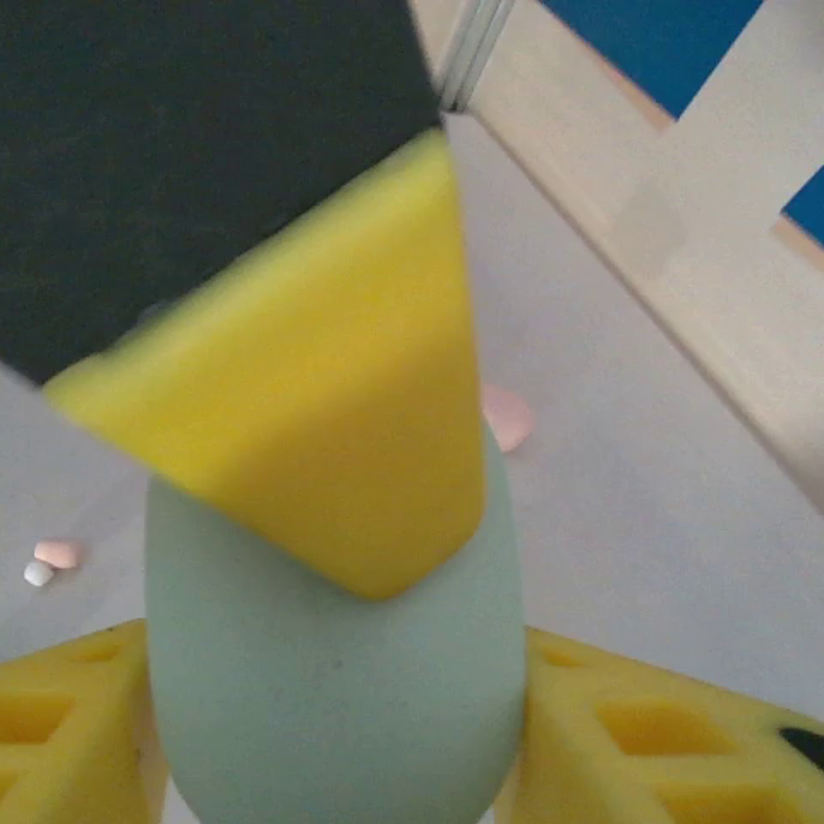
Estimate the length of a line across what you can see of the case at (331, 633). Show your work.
Physical size ≈ 4.5 cm
Edges: (147, 646), (524, 621)
Size in the image = √((524 - 147)² + (646 - 621)²) = 378 px
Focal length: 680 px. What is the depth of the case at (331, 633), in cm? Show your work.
Depth = focal length × physical size / size in the image = 680 × 4.5 / 378 = 8.1 cm
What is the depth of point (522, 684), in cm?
7.4
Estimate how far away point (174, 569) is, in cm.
8.1
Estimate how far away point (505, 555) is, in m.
0.082
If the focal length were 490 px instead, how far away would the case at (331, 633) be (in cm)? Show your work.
Depth = focal length × physical size / size in the image = 490 × 4.5 / 378 = 5.8 cm
